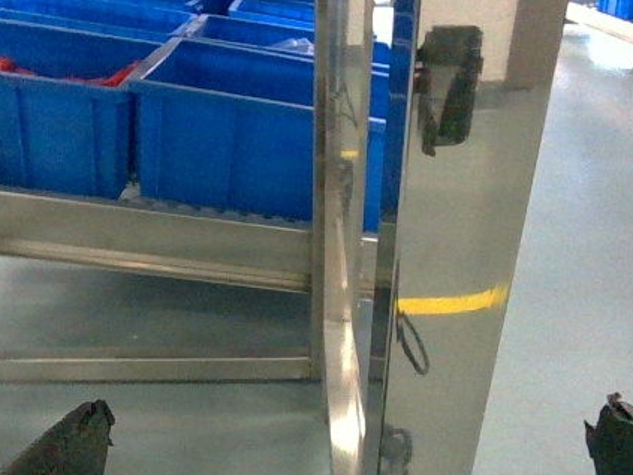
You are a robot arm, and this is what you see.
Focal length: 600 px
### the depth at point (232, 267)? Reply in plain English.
The z-distance from the camera to point (232, 267) is 894 millimeters.

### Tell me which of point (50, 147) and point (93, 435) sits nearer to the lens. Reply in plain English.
Between point (50, 147) and point (93, 435), the one closer to the camera is point (93, 435).

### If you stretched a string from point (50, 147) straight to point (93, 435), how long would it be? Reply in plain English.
The distance separating point (50, 147) and point (93, 435) is roughly 837 millimeters.

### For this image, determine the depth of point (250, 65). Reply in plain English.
The estimated depth of point (250, 65) from the camera is 1135 millimeters.

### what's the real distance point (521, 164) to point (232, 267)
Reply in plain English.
From point (521, 164) to point (232, 267) it is 748 millimeters.

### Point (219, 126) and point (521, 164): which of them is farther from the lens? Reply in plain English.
When point (219, 126) and point (521, 164) are compared by camera distance, the farther is point (219, 126).

